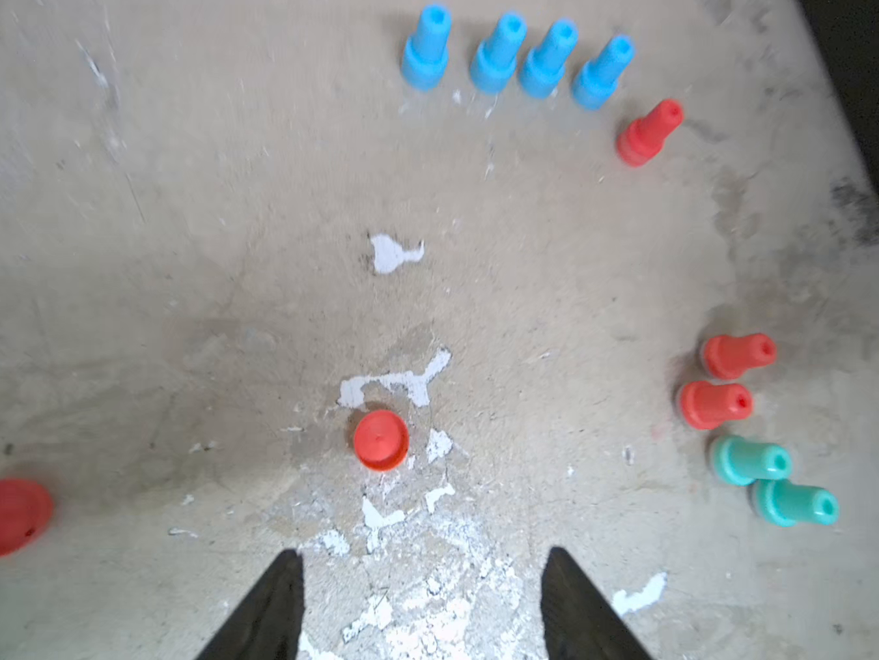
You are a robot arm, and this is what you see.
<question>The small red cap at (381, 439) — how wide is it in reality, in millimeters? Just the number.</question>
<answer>27</answer>
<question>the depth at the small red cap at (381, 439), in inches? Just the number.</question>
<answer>8.3</answer>
